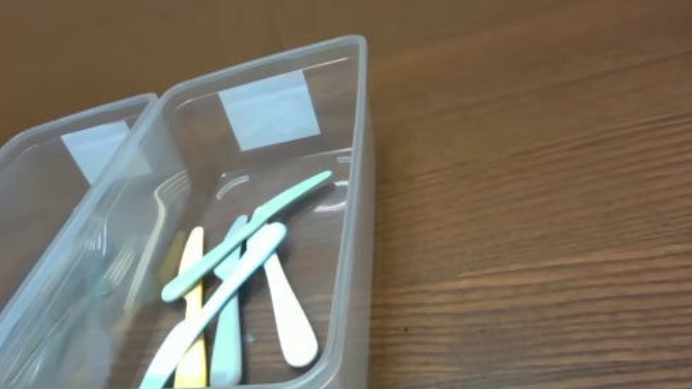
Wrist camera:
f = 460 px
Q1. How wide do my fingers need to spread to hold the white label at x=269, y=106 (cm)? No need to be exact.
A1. Approximately 8 cm.

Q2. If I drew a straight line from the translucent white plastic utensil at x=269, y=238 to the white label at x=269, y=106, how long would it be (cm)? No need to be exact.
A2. Approximately 14 cm.

